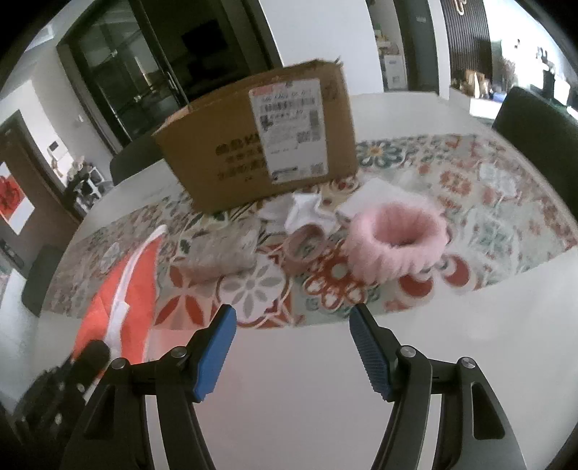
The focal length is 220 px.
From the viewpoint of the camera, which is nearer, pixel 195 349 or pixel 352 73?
pixel 195 349

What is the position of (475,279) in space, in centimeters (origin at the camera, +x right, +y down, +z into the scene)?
(17.4, 2.9, 15.7)

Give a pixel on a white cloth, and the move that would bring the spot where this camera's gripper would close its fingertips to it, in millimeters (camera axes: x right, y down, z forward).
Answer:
(307, 210), offset (16, -79, 117)

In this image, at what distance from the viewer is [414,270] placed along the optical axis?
0.15m

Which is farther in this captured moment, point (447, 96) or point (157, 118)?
point (447, 96)

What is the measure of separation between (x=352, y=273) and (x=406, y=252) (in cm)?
5.7

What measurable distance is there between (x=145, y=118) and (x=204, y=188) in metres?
1.75

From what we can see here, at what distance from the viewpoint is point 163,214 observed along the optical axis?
0.38 m

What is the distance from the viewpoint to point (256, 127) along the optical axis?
8.62 inches

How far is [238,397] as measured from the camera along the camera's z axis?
0.518ft

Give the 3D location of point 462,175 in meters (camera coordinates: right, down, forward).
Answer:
(0.241, -0.104, 0.235)

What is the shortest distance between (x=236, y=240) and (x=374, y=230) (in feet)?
0.45

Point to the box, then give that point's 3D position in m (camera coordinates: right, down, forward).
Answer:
[260,141], at (-0.037, -0.123, 0.234)

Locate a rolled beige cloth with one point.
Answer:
(220, 253)

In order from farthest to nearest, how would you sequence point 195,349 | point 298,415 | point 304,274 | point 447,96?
1. point 447,96
2. point 304,274
3. point 298,415
4. point 195,349

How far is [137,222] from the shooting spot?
15.84 inches

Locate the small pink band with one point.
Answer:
[303,242]

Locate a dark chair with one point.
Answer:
(542,137)

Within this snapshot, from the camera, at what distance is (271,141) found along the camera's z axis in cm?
23.6

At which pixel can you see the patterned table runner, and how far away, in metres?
[470, 203], 0.207 metres

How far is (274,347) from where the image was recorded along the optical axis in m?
0.18

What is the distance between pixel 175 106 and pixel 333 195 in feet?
5.44

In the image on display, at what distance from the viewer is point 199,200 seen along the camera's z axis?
0.958ft
